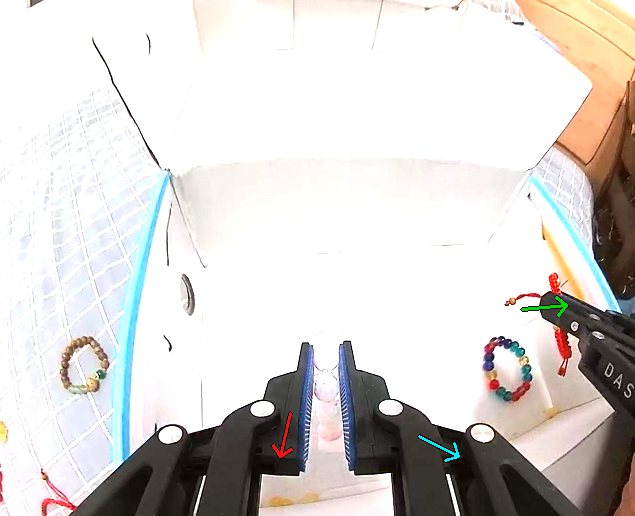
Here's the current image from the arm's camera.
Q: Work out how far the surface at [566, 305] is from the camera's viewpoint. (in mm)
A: about 129 mm
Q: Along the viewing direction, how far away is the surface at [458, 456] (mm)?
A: about 56 mm
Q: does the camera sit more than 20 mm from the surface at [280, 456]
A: yes
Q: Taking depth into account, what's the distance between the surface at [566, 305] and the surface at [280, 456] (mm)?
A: about 174 mm
